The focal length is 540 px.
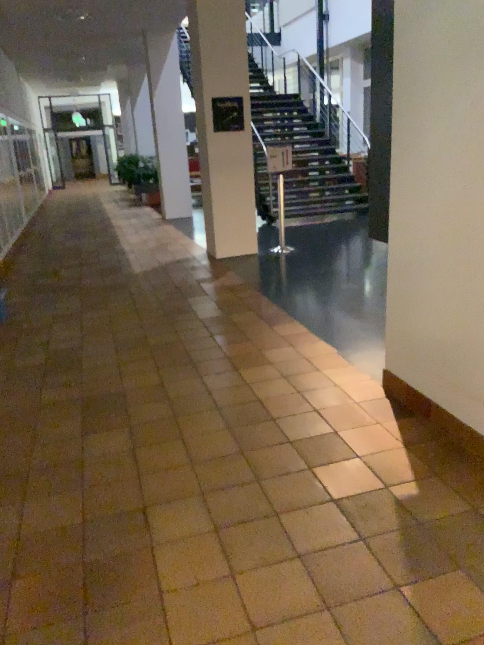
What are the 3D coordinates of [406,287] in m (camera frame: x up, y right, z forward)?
(0.15, 0.88, 2.89)

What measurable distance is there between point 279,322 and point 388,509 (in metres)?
2.45

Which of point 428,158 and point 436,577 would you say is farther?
point 428,158

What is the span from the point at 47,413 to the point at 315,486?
1.70m

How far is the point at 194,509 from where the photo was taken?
7.39 feet

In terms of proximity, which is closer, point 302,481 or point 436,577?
point 436,577

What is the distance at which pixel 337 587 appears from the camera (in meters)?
1.81

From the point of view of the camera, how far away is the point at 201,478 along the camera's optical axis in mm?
2453

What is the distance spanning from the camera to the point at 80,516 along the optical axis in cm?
225

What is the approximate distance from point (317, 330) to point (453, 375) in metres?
1.74

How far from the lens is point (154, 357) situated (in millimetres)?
3889

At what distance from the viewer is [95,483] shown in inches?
96.9

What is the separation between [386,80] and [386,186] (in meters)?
0.54

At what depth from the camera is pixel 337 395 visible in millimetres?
3152

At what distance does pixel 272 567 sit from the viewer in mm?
1915

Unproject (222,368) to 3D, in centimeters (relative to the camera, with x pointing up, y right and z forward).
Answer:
(-35, -13, 364)

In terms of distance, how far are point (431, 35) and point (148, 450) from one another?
2.34m

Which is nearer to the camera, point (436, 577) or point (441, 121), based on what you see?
point (436, 577)

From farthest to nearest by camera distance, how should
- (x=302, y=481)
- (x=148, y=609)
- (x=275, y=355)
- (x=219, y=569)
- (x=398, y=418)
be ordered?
(x=275, y=355)
(x=398, y=418)
(x=302, y=481)
(x=219, y=569)
(x=148, y=609)

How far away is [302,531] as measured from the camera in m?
2.08

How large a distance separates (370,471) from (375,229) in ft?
4.56

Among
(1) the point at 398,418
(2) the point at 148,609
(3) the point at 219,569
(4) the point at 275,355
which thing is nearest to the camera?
(2) the point at 148,609

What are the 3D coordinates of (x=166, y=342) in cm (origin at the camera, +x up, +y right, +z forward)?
(-21, -58, 417)
